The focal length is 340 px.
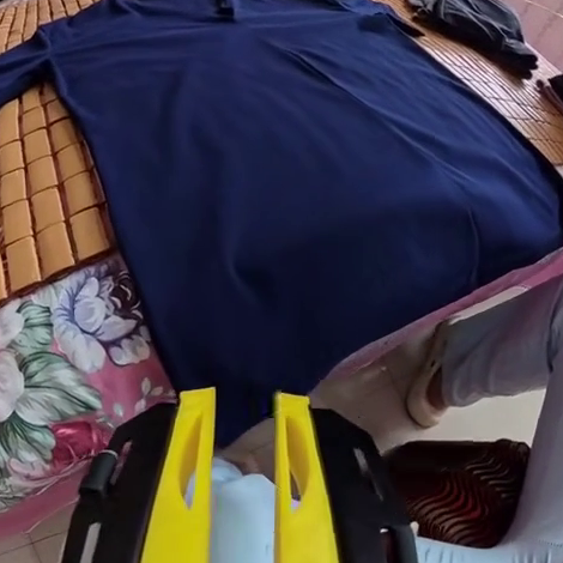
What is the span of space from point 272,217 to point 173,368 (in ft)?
0.360

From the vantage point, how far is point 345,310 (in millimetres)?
211

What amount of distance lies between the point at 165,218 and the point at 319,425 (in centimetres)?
15.9

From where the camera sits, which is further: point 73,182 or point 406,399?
point 406,399

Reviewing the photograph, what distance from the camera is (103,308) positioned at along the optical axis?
17.9 centimetres

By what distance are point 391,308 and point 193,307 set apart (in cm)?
12.8

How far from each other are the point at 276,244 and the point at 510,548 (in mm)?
359

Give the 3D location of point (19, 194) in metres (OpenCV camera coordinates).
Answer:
(-0.189, -0.080, 0.209)

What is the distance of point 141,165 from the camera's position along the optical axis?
0.223 m

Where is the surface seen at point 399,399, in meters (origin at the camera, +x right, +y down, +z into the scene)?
(0.283, 0.261, 0.734)

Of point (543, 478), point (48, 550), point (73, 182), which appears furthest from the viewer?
point (48, 550)

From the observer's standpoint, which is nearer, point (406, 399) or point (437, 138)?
point (437, 138)

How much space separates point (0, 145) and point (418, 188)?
34.6cm

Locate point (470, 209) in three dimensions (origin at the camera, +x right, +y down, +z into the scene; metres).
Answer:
(0.153, -0.067, 0.260)

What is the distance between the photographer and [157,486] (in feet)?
0.219

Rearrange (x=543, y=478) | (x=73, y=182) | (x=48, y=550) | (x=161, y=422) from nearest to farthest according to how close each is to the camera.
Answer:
(x=161, y=422) < (x=73, y=182) < (x=543, y=478) < (x=48, y=550)

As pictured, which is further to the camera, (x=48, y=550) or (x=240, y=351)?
(x=48, y=550)

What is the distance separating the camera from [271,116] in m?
0.272

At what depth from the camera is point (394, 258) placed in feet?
0.751

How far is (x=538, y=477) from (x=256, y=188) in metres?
0.420

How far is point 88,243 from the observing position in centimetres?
19.3

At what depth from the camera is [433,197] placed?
0.252 metres

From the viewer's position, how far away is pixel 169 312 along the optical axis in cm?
17.8
